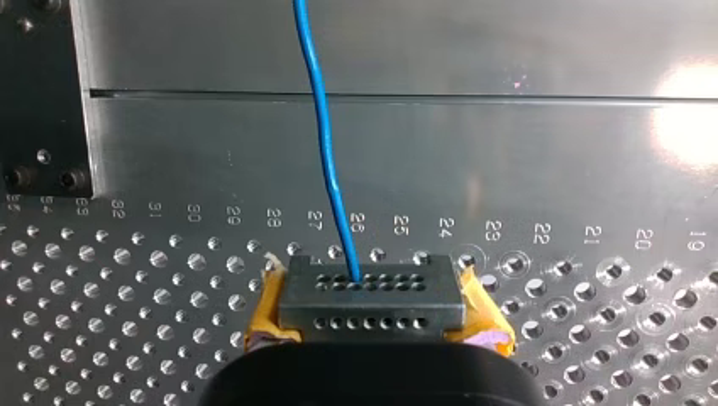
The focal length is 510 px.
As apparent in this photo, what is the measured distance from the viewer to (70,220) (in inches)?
10.19

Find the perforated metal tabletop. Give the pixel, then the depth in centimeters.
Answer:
[549,153], 20.9 centimeters

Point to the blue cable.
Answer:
[327, 144]

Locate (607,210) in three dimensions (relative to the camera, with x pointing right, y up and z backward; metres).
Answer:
(0.101, 0.003, -0.210)

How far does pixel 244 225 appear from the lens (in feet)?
0.793

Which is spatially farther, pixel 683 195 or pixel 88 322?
pixel 88 322

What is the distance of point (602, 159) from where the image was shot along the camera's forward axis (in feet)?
0.675

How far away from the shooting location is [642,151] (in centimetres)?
20.2

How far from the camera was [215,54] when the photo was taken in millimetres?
224

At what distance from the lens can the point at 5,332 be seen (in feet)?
0.932

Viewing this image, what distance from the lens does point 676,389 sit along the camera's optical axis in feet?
0.732

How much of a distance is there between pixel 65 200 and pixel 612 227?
0.256 m

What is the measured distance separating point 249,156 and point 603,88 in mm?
151

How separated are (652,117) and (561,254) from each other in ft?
0.211

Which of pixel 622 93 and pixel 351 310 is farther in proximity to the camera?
pixel 622 93

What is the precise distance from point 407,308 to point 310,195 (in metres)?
0.131

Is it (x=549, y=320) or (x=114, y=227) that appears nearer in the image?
(x=549, y=320)

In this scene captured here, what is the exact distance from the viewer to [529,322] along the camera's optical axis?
0.748ft

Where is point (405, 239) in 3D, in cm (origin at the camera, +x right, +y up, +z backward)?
(2.0, -1.0, -22.9)
